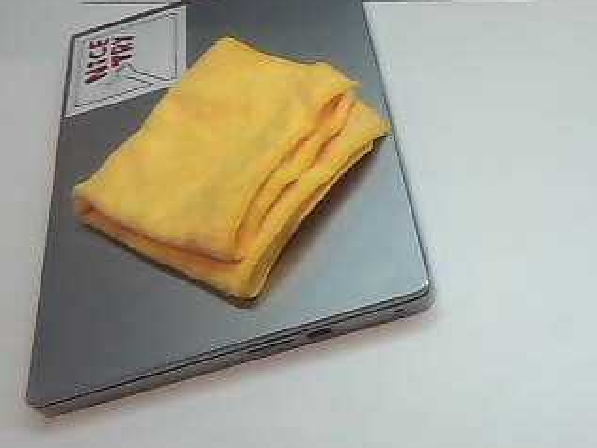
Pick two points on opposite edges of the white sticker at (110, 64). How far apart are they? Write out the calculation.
Physical span ≈ 9.0 cm
Endpoints: (69, 77), (185, 43)
Apparent span = √((185 - 69)² + (77 - 43)²) = 121 px
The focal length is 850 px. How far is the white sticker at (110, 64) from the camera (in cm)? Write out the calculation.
Depth = focal length × physical span / apparent span = 850 × 9.0 / 121 = 63.2 cm
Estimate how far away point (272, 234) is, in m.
0.47
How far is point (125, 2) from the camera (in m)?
0.72
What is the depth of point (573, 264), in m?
0.46
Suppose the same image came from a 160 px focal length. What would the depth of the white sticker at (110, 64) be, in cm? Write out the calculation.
Depth = focal length × physical span / apparent span = 160 × 9.0 / 121 = 11.9 cm
